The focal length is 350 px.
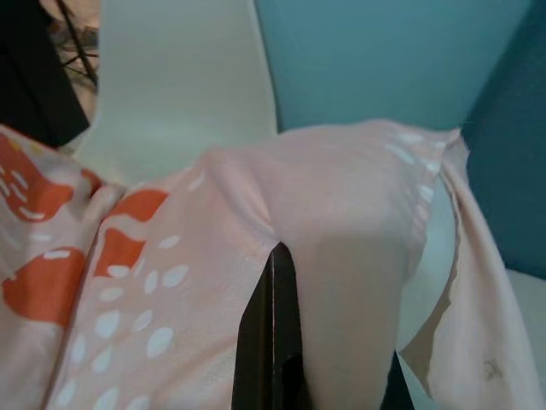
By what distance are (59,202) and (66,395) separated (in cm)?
11.4

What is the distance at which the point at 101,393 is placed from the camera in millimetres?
128

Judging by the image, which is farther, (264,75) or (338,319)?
(264,75)

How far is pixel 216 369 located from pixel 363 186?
0.224 ft

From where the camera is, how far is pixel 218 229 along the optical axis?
0.14 m

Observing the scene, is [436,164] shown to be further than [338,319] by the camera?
Yes

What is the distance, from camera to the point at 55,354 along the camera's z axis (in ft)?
0.51

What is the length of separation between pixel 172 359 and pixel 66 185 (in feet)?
0.50

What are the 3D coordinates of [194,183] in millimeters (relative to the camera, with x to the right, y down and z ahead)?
(-39, -9, 172)

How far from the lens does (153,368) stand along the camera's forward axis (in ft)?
0.38

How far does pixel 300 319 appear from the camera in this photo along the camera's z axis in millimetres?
68

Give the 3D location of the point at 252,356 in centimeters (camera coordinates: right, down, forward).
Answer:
(-0.4, 2.9, 6.5)

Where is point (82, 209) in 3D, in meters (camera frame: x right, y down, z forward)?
(-0.119, 0.006, 0.215)

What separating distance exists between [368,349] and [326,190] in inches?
1.61

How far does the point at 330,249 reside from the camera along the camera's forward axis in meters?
0.07

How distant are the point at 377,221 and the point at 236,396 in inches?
1.88

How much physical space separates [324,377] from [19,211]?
0.20 metres

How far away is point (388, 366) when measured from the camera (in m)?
0.06

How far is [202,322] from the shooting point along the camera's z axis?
0.12m

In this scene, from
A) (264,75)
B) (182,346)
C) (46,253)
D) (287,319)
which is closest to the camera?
(287,319)

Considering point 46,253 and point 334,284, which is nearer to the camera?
point 334,284

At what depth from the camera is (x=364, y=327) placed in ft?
0.22

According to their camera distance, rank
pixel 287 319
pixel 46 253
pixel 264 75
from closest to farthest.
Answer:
pixel 287 319 → pixel 46 253 → pixel 264 75
